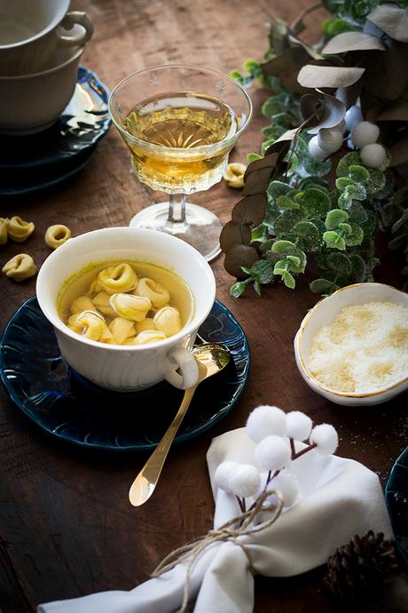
Input: The white ceramic cup at (129, 357): how wide in millimeters?
Output: 100
Input: Set the gripper width for the cotton boll sprig at (274, 455): how wide is it in millimeters?
Output: 56
Input: Am I right that the wine glass is wider than 200 millimeters? Return a boolean.
Output: false
Input: What's the biggest dimension of the wine glass in millimeters?
Output: 133
Input: Which is farther from the spot the photo was taken from, the wine glass or the white ceramic cup at (129, 357)?
Output: wine glass
